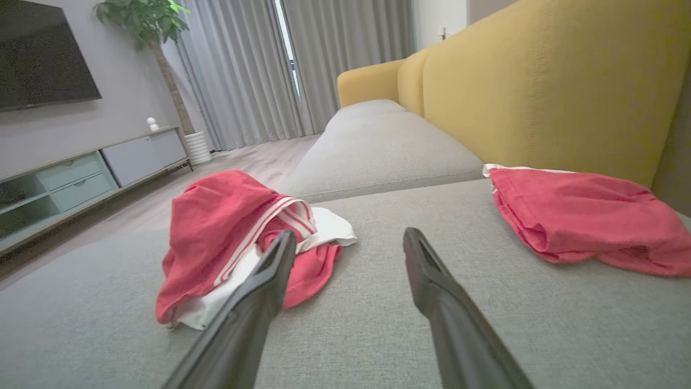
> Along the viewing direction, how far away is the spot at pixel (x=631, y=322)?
18.2 cm
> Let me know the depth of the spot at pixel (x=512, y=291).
22.6 cm
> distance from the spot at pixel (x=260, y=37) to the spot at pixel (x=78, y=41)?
183.6 cm
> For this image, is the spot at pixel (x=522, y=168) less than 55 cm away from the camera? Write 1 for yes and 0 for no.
1
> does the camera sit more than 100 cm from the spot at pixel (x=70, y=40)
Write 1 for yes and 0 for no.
1
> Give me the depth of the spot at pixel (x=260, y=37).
328.9 cm
